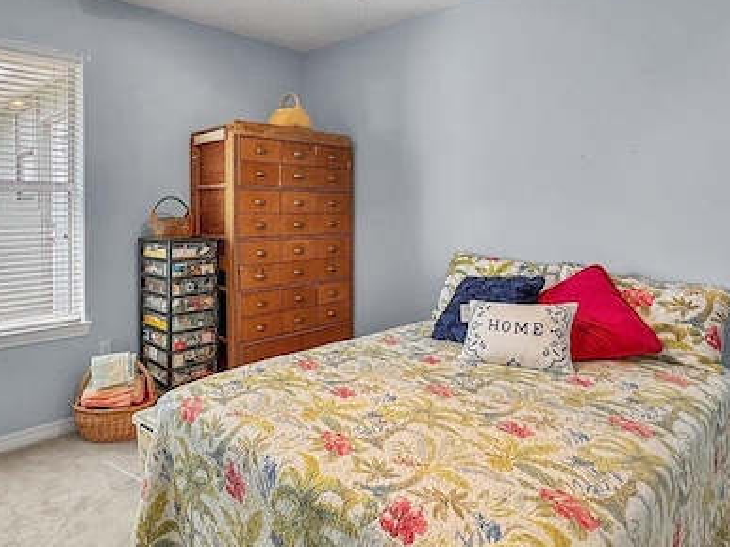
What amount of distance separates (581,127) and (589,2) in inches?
25.8

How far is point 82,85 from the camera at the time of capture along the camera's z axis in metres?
2.95

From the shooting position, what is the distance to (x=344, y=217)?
13.1 feet

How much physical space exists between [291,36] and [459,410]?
3198 mm

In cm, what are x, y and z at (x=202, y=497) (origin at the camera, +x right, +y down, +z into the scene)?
(-52, 70, 164)

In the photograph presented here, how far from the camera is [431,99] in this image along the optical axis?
3495mm

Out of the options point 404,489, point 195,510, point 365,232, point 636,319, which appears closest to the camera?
point 404,489

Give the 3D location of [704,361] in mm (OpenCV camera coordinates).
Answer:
(1424, 361, 2349)

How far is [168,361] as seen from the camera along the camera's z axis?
3.17 meters

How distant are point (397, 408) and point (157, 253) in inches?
81.8

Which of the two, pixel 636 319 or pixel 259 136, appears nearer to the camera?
pixel 636 319

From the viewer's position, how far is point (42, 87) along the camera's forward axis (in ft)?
9.38

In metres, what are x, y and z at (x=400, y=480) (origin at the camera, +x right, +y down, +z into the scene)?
(0.08, 0.50, 1.31)

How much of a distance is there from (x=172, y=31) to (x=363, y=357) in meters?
2.60

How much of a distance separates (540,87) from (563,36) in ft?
0.93

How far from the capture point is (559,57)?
9.61 feet

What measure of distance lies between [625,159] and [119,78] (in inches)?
117

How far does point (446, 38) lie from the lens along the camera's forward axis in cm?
337

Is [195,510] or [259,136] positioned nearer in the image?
[195,510]

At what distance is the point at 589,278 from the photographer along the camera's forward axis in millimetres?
2585

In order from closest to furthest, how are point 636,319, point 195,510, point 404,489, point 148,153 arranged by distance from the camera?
1. point 404,489
2. point 195,510
3. point 636,319
4. point 148,153

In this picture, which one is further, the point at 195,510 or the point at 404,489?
the point at 195,510

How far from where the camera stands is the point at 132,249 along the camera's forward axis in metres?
3.29
